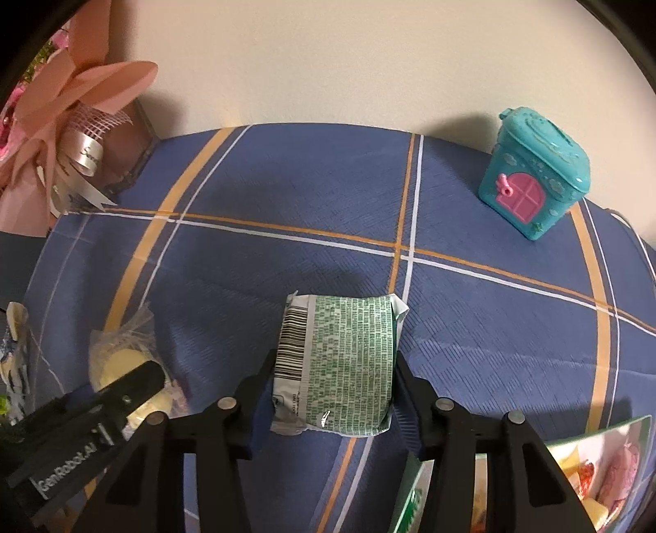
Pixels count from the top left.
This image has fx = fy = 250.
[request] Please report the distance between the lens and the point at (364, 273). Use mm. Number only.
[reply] 161
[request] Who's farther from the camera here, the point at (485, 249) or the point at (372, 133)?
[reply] point at (372, 133)
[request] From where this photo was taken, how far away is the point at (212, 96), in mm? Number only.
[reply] 213
